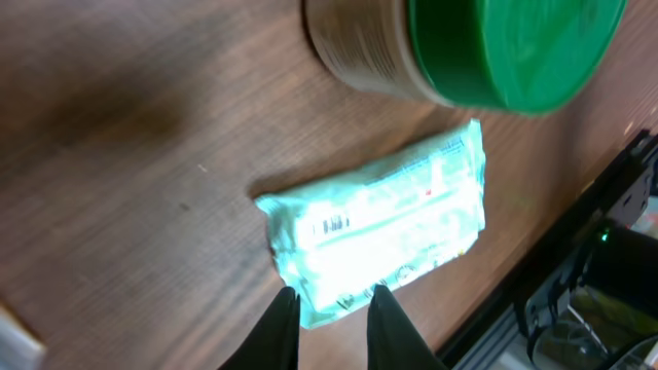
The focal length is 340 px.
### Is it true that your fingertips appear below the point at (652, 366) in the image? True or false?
False.

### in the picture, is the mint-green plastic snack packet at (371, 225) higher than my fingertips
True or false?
True.

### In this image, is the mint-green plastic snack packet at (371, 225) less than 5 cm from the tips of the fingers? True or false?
False.

